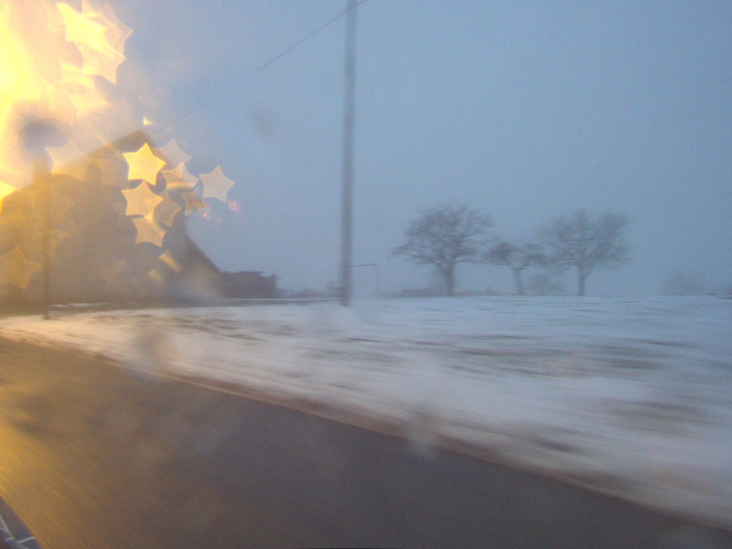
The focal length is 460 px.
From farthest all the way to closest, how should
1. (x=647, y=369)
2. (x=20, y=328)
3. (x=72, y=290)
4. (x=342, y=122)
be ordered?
(x=72, y=290) → (x=20, y=328) → (x=647, y=369) → (x=342, y=122)

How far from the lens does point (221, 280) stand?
1477 inches

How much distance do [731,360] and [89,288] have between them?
29.3 metres

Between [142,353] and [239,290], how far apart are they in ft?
98.9

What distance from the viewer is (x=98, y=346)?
33.6 ft

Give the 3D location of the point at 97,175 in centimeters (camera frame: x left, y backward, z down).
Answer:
(1631, -2719, -584)

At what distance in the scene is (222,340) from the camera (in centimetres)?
968

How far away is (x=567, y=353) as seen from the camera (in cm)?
706

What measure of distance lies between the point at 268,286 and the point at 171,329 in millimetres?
30464

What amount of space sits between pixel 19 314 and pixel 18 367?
15290 mm

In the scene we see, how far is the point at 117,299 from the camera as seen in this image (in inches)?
1096

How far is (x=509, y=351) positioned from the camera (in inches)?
287

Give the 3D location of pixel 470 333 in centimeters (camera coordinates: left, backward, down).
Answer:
(-213, -945, 118)

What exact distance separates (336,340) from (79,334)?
7957 millimetres

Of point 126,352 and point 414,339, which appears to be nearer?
point 414,339

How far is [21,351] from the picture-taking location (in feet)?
35.1

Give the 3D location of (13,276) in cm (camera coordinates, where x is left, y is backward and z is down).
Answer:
(1857, -2343, 8)

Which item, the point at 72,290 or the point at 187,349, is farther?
the point at 72,290

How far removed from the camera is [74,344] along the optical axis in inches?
422

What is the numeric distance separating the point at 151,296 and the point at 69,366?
2201 centimetres

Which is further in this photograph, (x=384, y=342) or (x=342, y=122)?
(x=384, y=342)

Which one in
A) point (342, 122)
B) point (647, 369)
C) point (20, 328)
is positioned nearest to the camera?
point (342, 122)

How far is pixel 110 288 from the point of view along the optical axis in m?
27.5
